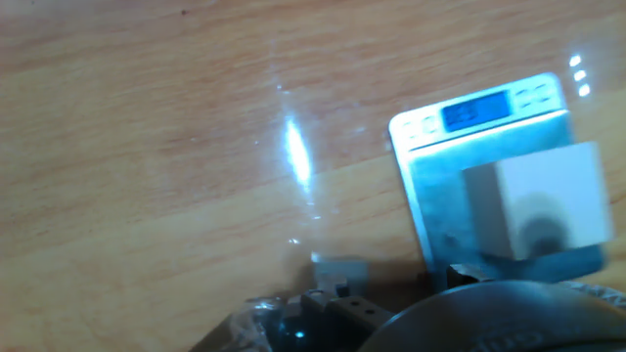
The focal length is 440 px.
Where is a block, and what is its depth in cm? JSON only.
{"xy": [540, 204], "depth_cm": 21.1}
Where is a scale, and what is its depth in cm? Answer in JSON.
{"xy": [503, 122], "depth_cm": 27.0}
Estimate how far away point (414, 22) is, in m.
0.284
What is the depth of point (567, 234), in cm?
21.1
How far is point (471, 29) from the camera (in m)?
0.285
